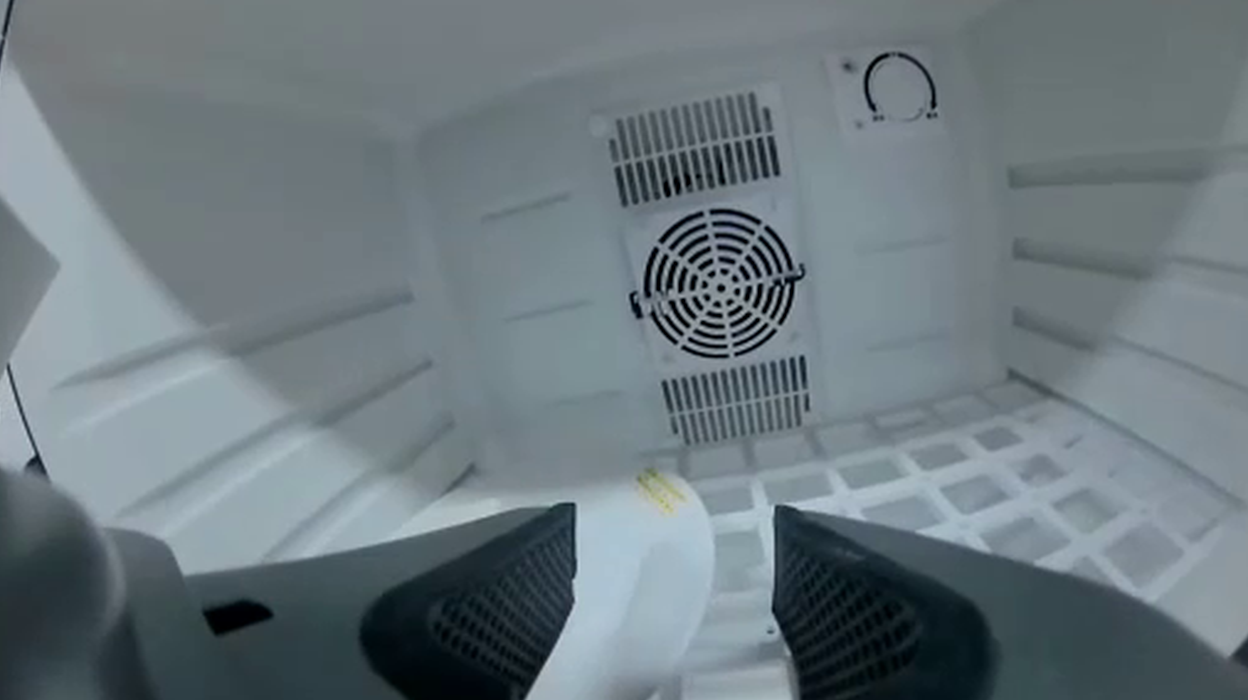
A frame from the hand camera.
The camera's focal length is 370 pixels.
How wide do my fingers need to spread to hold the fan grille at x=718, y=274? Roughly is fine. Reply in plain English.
Maybe 8 centimetres.
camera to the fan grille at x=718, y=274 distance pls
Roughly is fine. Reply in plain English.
Roughly 19 centimetres from the viewpoint.
